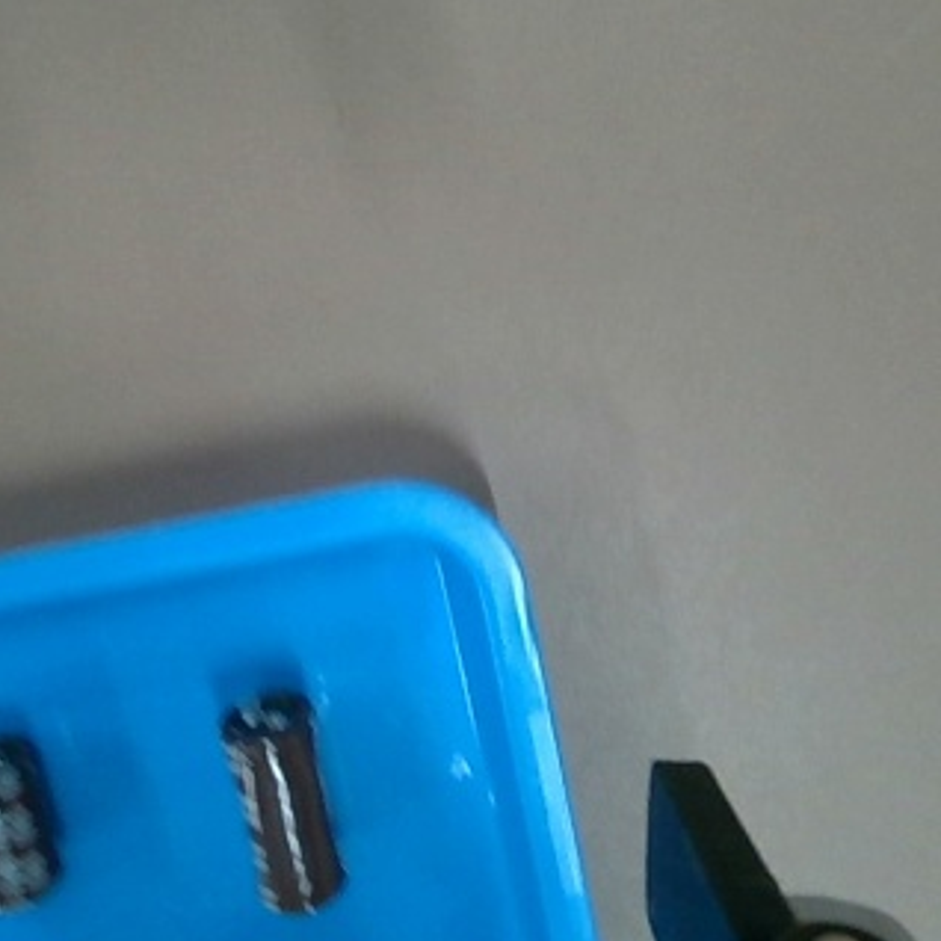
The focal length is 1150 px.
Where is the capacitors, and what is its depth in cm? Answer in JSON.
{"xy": [13, 818], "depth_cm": 34.8}
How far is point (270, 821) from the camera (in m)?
0.338
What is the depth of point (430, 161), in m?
0.326
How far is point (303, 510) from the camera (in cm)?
31.7
